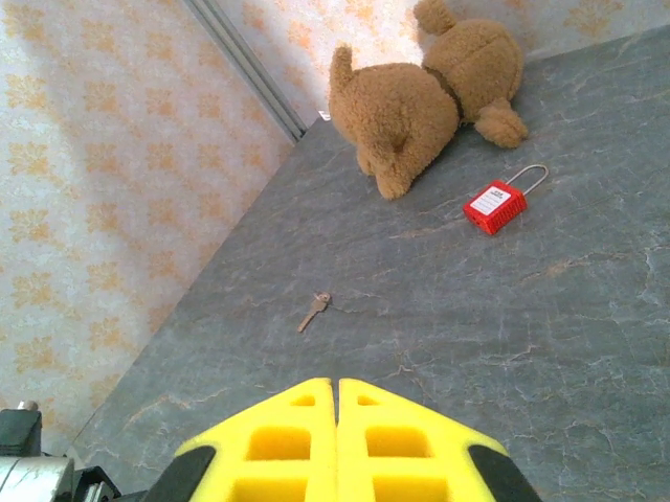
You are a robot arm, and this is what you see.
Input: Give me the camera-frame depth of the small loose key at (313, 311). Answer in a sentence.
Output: It's about 18.1 inches away.
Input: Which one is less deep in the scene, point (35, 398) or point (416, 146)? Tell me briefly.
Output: point (416, 146)
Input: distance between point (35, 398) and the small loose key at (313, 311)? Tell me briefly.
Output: Around 18.2 inches.
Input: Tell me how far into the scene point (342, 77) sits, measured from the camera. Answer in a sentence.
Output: It's roughly 18.3 inches from the lens.
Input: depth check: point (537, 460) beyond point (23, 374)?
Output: No.
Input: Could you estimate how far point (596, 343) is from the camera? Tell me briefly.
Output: 11.0 inches from the camera.
